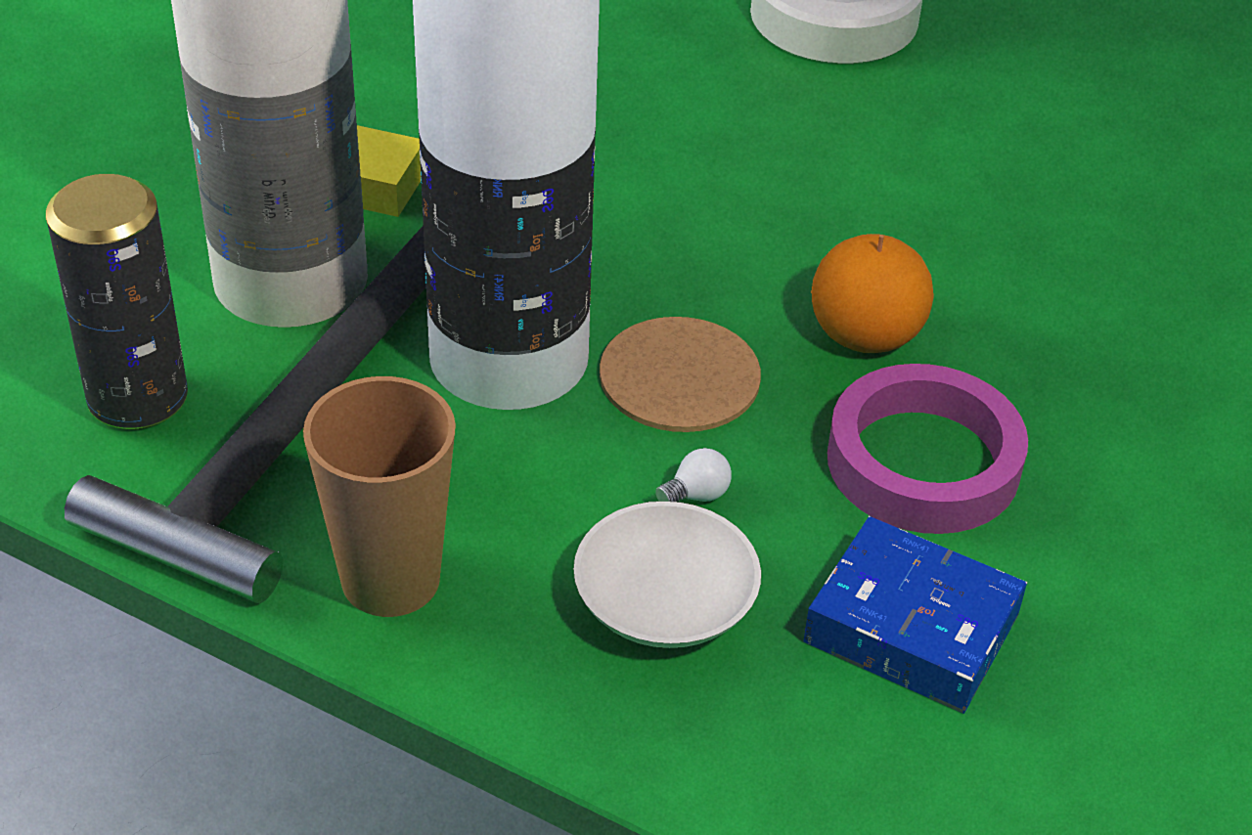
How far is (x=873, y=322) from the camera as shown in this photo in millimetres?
1055

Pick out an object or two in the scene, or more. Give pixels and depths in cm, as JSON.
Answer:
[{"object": "can", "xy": [118, 299], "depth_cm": 96.4}, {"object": "cup", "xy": [383, 511], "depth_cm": 88.2}]

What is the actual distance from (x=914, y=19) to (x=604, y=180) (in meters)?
0.258

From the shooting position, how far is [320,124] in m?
1.010

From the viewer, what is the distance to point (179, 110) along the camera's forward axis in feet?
4.049

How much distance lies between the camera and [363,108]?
1.243 meters

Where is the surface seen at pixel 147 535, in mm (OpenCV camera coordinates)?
(-233, 57, 949)

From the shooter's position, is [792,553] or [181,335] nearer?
[792,553]

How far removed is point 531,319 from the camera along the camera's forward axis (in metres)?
1.009

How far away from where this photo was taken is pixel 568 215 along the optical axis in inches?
38.43

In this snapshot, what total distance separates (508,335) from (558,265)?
4.9cm

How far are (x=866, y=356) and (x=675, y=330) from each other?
4.24 inches

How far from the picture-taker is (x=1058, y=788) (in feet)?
2.915

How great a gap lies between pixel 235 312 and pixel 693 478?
0.290 metres

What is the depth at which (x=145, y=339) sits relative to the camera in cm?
98.8

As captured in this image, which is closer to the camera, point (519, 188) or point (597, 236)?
point (519, 188)

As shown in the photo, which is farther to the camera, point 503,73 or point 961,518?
point 961,518

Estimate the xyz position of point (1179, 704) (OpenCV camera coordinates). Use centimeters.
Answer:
(26.2, 13.6, 92.5)
